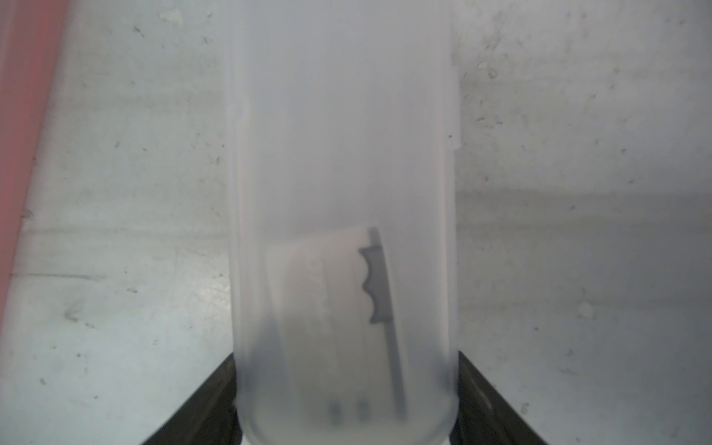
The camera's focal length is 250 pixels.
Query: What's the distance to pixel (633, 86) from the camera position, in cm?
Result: 10.6 centimetres
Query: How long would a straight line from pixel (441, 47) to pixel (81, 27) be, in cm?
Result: 13.9 centimetres
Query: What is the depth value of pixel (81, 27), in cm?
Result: 9.3 centimetres
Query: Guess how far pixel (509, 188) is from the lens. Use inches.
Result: 4.1 inches
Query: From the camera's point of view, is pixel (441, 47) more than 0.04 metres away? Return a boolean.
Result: true
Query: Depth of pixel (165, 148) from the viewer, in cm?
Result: 9.7 centimetres
